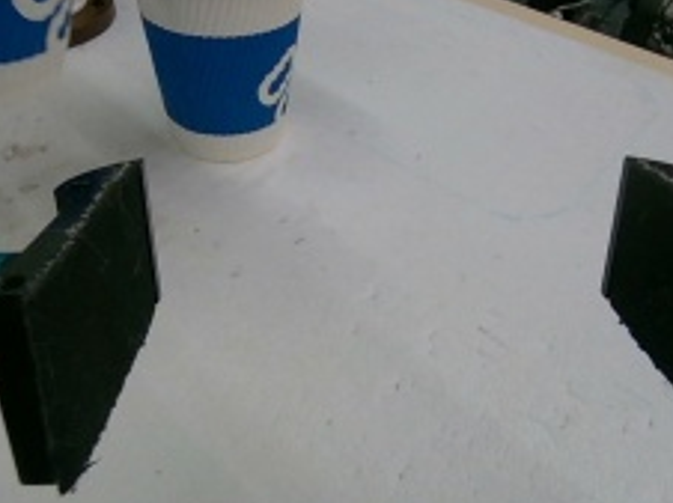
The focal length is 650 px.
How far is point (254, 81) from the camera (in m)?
0.29
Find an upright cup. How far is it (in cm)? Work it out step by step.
Position in the image: (218, 37)
Endpoints: (147, 41), (296, 41)
Size in the image = 296 − 147 = 149 px
True size ≈ 6.4 cm
Distance from the camera = focal length × true size / size in the image = 650 × 6.4 / 149 = 27.9 cm
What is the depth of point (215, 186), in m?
0.30
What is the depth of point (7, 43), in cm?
17.8
